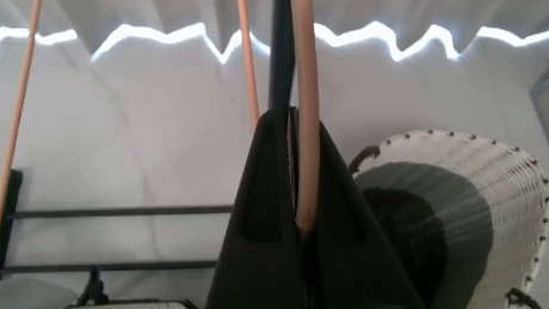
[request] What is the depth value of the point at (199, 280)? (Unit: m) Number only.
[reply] 1.008
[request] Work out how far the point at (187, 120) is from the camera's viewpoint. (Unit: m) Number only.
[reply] 1.146
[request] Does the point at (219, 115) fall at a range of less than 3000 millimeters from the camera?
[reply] Yes.
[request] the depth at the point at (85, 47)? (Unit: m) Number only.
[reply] 1.187
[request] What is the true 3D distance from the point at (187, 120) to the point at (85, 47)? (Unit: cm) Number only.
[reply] 42.3
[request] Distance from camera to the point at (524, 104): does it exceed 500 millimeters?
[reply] Yes.
